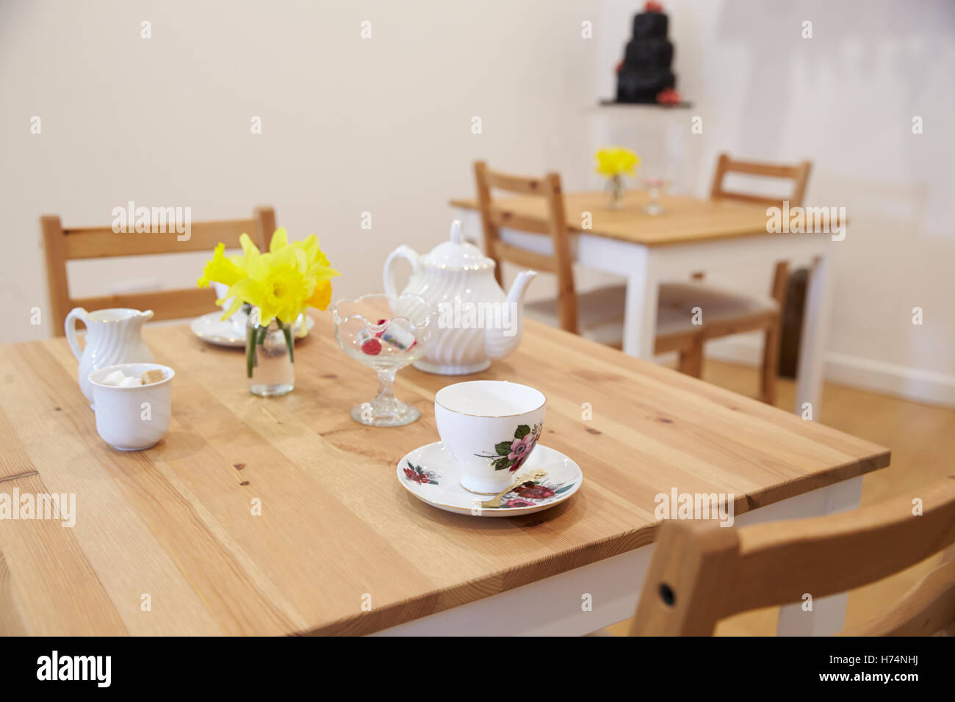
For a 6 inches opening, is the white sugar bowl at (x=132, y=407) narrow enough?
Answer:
Yes
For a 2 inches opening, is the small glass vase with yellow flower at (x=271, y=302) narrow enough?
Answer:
No
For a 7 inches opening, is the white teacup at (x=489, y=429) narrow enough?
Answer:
Yes
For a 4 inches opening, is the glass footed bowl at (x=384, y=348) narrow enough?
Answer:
Yes
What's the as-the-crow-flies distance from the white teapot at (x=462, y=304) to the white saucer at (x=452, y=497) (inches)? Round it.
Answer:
13
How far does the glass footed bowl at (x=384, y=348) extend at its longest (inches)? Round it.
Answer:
5
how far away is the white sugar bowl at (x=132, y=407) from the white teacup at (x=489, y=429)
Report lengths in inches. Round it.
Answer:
12
